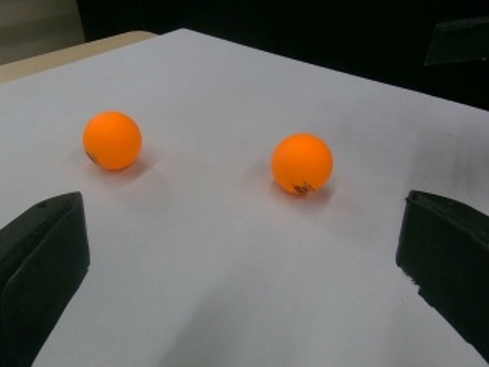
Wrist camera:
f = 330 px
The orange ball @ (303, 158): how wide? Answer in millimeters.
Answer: 37 mm
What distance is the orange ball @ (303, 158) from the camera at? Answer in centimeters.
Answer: 20.4 cm
